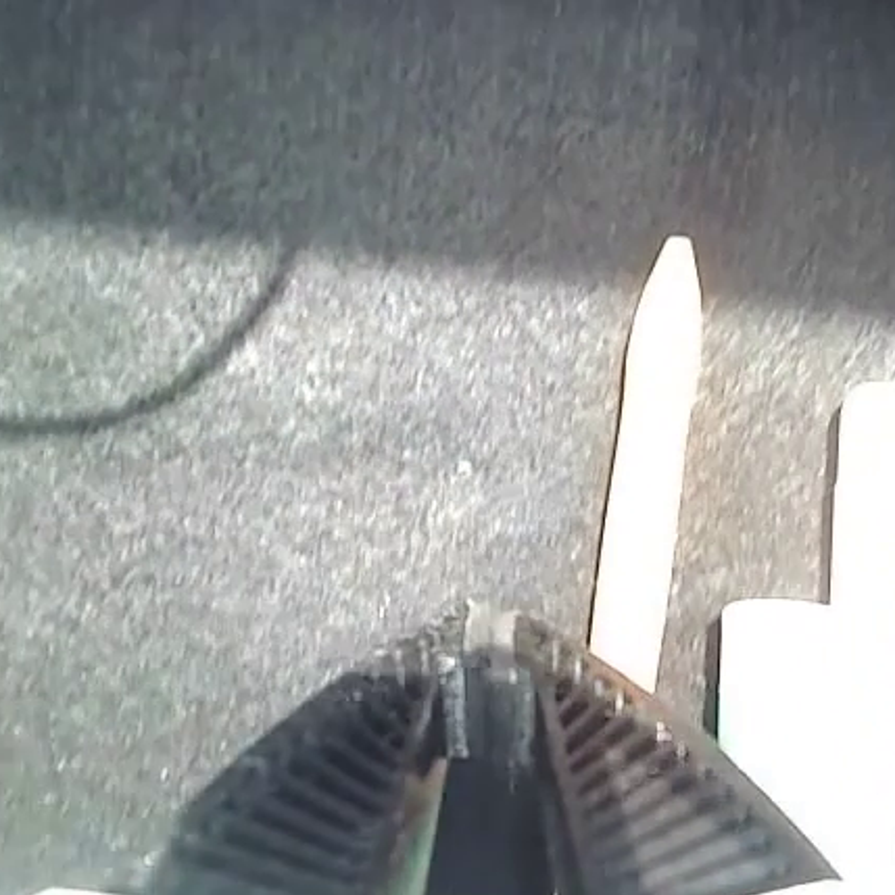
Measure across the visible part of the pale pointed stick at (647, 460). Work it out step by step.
Actual span ≈ 1.2 cm
Opposite edges: (614, 456), (682, 465)
Apparent span = √((682 − 614)² + (465 − 456)²) = 69 px
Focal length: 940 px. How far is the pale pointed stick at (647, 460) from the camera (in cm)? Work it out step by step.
Distance from the camera = focal length × actual span ÷ apparent span = 940 × 1.2 ÷ 69 = 16.3 cm
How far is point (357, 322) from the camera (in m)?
0.159
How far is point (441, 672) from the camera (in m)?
0.125
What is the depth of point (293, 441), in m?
0.158
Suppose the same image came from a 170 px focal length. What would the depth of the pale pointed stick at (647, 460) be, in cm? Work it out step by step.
Distance from the camera = focal length × actual span ÷ apparent span = 170 × 1.2 ÷ 69 = 3.0 cm
